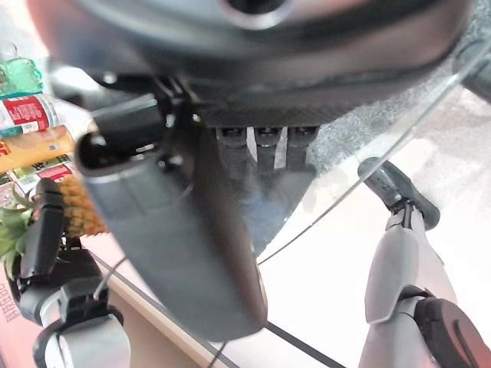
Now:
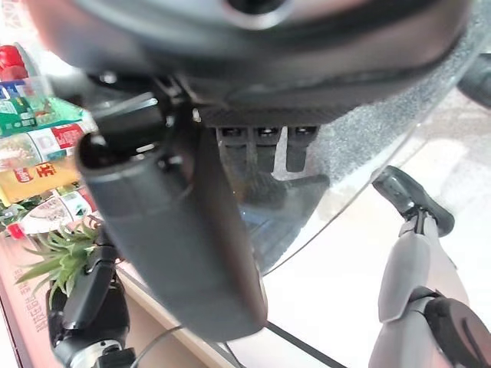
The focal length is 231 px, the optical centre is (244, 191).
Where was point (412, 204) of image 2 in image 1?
[399, 197]
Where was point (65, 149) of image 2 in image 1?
[21, 126]
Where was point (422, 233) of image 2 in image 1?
[409, 227]
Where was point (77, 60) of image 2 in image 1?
on the gripper
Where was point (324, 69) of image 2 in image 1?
on the gripper
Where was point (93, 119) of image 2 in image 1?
on the gripper
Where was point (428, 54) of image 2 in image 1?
on the gripper
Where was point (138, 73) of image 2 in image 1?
on the gripper
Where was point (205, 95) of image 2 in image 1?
on the gripper
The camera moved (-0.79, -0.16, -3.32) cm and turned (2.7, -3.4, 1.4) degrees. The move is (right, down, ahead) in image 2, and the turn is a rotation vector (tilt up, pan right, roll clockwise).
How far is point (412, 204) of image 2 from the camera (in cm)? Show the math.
Match in image 1: (399, 197)
Lens distortion: small
Corrected for the turn = (399, 197) rotated by (-2.7, 3.4, -1.4) degrees = (420, 204)
Parallax in x = 420 - 412 = 8 px, too small to triangulate
Depth by eye ≈ 51.0 cm
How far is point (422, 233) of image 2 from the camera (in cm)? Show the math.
Match in image 1: (409, 227)
Lens distortion: small
Corrected for the turn = (409, 227) rotated by (-2.7, 3.4, -1.4) degrees = (433, 236)
Parallax in x = 433 - 422 = 11 px
Pixels from centre = 433 - 244 = 189 px
Depth = (focal length × move right - pixels from centre × move ahead) / parallax = (231 × (-0.79) - 189 × (-3.32)) / 11 = (-182.49 - (-627.48)) / 11 = 444.99 / 11 = 40.5 cm
